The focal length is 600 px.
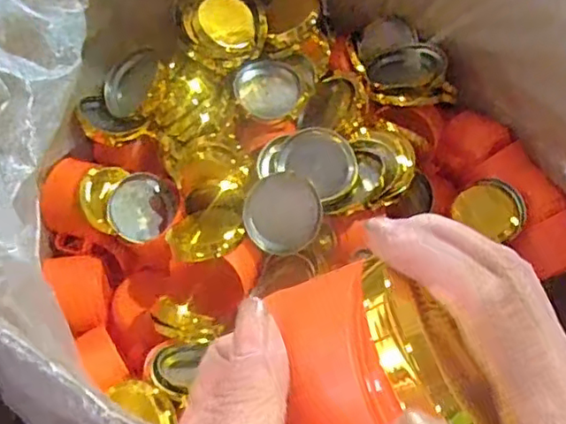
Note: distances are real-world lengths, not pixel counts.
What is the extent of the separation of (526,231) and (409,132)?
184mm

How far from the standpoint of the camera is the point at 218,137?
707 mm

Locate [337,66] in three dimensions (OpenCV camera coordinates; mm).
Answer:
(70, -188, 774)

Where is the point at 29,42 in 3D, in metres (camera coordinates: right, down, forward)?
(-0.229, -0.153, 0.542)

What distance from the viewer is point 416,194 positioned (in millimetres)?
743

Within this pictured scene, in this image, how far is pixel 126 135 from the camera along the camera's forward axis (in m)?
0.694

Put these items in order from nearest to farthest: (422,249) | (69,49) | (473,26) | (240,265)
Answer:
(422,249)
(69,49)
(240,265)
(473,26)

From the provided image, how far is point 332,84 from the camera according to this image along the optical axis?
0.721 m

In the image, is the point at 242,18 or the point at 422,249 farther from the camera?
the point at 242,18

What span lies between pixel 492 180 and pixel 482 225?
0.183 feet

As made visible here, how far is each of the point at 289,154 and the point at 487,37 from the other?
0.878 feet

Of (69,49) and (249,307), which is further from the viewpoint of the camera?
(69,49)

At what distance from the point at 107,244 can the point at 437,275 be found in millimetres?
581

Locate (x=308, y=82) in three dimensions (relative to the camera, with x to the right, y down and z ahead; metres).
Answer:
(0.031, -0.158, 0.733)

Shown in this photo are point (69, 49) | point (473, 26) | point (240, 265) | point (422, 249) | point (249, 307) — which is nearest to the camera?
point (422, 249)

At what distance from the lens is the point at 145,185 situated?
2.311 feet

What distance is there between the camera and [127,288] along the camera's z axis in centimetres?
68.7

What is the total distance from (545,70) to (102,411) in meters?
0.543

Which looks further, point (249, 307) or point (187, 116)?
point (187, 116)

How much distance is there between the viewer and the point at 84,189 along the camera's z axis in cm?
66.3

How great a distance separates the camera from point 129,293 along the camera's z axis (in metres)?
0.681

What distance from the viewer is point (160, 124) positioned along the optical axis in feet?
2.298

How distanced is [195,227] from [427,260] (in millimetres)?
509
